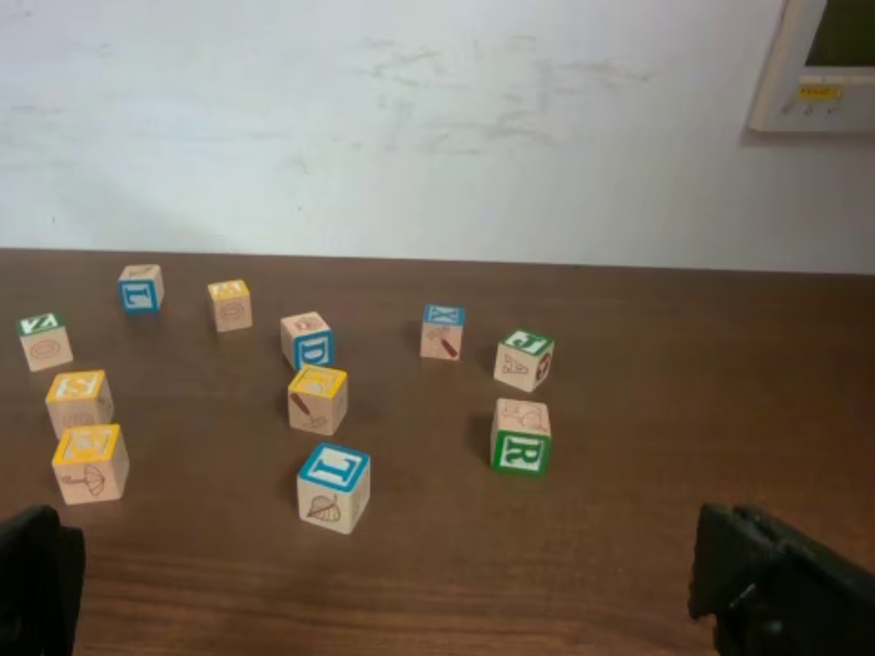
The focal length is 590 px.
right of the claw: the green-faced cube at (520, 430)?
A) No
B) Yes
-> B
right of the claw: the wooden cube at (92, 461)?
A) Yes
B) No
-> B
right of the claw: the blue-faced cube at (307, 334)?
A) No
B) Yes
-> A
how far do the fingers have to go forward to get to the blue-faced cube at (307, 334)
A) 31.9 centimetres
B) 13.1 centimetres
C) 20.4 centimetres
D) 49.8 centimetres
-> A
